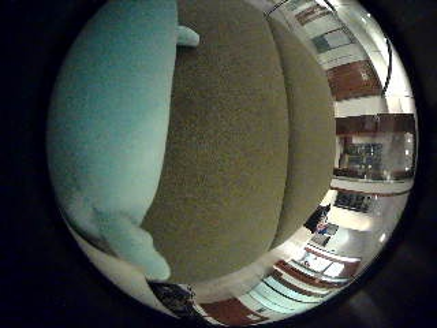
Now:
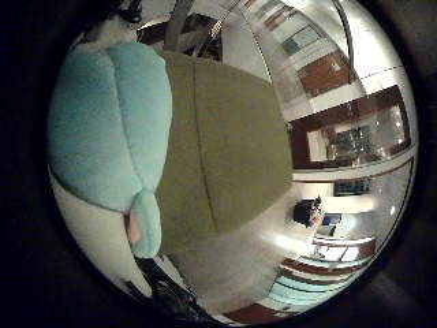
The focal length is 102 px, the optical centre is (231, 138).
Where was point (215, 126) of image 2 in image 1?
[300, 98]
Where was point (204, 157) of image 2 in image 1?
[293, 143]
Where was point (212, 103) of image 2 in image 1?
[293, 67]
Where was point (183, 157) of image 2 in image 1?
[272, 137]
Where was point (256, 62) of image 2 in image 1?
hidden
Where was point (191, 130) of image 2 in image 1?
[280, 92]
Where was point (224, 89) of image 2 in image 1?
[297, 59]
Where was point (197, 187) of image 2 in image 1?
[279, 195]
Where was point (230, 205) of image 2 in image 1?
[296, 214]
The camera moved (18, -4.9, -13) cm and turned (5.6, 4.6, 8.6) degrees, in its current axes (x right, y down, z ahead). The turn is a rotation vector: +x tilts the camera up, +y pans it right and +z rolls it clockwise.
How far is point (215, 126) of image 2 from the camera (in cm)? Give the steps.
In image 1: (300, 98)
Lens distortion: too large to triangulate
Depth ~ 34.3 cm
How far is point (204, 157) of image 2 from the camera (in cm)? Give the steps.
In image 1: (293, 143)
Lens distortion: too large to triangulate
Depth ~ 30.1 cm
